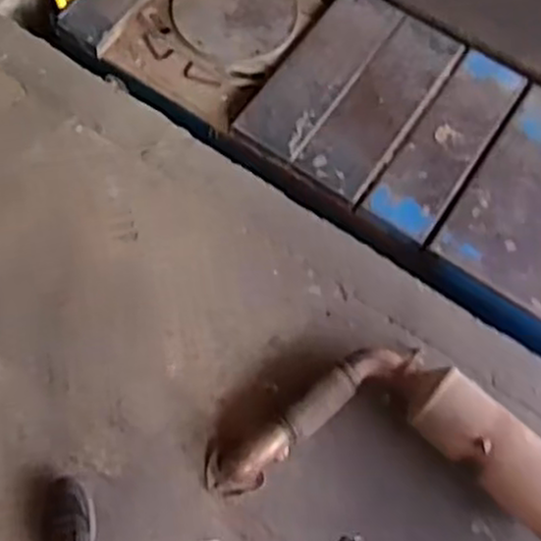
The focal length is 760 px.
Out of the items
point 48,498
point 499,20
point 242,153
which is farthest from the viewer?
point 499,20

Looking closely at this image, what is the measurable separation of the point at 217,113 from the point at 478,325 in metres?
0.80

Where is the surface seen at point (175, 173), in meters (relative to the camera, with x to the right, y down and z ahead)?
(-0.228, -0.233, 1.798)

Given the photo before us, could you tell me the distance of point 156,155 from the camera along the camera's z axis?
5.944 ft

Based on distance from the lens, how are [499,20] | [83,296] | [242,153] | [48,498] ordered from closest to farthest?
1. [48,498]
2. [83,296]
3. [242,153]
4. [499,20]

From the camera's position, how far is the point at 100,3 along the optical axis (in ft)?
6.51

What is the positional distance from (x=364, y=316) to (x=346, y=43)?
2.450 ft

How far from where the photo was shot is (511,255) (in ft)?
6.19

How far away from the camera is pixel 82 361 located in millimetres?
1658

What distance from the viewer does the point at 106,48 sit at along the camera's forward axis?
6.418ft

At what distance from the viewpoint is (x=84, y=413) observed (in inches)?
63.88

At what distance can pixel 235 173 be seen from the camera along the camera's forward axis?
1820 mm

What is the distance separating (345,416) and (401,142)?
2.284 ft

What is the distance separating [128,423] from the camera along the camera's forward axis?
163.4 cm

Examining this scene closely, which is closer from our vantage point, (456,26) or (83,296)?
(83,296)

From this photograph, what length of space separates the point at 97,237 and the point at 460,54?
1.08 metres

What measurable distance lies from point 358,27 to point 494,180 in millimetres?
538

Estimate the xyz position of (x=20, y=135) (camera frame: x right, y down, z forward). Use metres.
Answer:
(-0.617, -0.334, 1.800)

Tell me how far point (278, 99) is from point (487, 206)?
22.06 inches

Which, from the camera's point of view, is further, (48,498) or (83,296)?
(83,296)

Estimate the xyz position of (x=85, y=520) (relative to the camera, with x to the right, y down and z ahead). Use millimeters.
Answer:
(-365, 491, 1506)

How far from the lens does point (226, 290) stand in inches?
68.49

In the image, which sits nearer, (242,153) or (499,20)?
(242,153)
